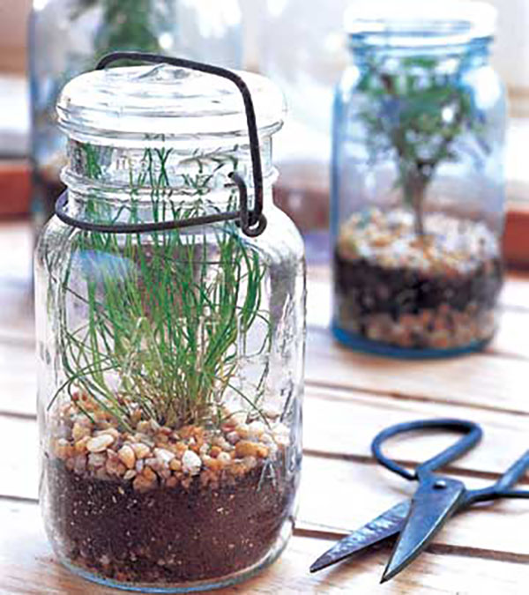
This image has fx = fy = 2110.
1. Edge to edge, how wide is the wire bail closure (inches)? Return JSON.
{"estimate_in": 2.8}
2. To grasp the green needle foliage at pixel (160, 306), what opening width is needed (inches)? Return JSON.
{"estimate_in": 2.9}
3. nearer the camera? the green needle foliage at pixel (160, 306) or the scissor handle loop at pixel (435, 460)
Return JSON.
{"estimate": "green needle foliage"}
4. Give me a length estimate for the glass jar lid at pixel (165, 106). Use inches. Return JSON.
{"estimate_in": 3.2}
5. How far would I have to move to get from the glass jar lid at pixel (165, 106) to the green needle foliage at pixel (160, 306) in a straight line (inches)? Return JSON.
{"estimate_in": 2.9}
